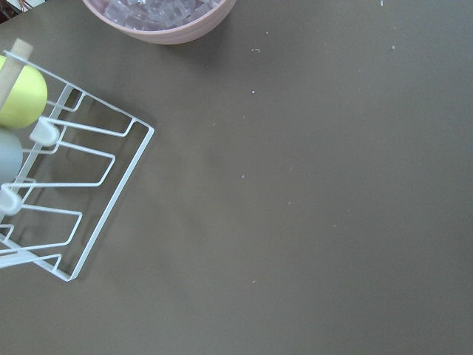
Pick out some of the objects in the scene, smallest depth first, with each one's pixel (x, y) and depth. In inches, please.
yellow cup: [27, 99], 13.9 in
light blue cup: [11, 155], 14.2 in
pink bowl: [196, 29], 14.7 in
white wire dish rack: [84, 150], 15.2 in

